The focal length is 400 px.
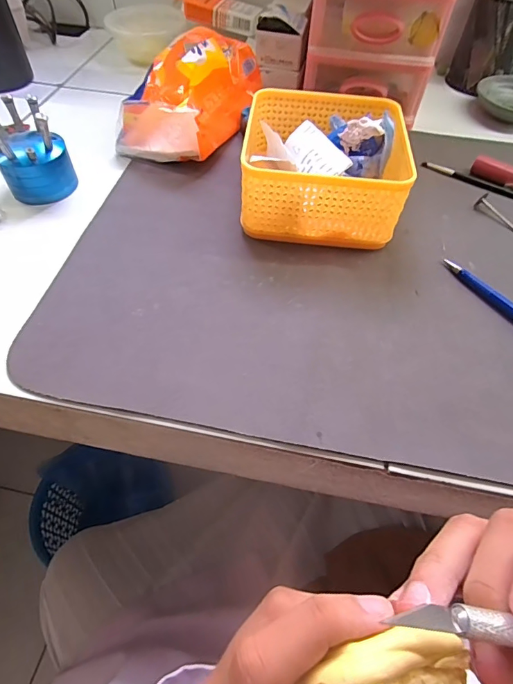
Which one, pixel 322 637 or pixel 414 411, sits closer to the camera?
pixel 322 637

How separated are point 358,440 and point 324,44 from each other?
401 millimetres

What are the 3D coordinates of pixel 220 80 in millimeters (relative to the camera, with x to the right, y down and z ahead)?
(-38, -279, 427)

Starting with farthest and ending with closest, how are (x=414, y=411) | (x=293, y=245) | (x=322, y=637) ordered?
(x=293, y=245), (x=414, y=411), (x=322, y=637)

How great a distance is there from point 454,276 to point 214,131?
0.264 m

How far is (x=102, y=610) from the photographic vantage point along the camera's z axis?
0.417 m

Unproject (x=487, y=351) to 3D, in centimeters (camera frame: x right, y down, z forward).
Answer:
(16.2, 0.7, 28.1)

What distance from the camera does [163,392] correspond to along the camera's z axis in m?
0.256

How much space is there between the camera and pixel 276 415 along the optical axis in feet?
0.810

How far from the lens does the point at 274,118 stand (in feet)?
1.232

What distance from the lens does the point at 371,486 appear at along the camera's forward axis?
29.8 centimetres

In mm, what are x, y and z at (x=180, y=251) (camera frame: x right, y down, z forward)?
(-62, -73, 325)

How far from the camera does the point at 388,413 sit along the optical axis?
0.831ft

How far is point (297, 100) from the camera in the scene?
365mm

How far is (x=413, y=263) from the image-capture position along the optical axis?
1.088 feet

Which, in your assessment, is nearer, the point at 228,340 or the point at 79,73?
the point at 228,340

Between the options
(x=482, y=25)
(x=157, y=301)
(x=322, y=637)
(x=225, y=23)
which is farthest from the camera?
(x=225, y=23)

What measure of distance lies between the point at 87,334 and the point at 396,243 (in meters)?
0.259

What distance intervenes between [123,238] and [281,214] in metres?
0.133

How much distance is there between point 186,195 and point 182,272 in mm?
99

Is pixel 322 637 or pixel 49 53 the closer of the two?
pixel 322 637

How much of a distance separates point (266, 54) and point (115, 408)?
17.30 inches

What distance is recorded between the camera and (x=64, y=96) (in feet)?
1.555
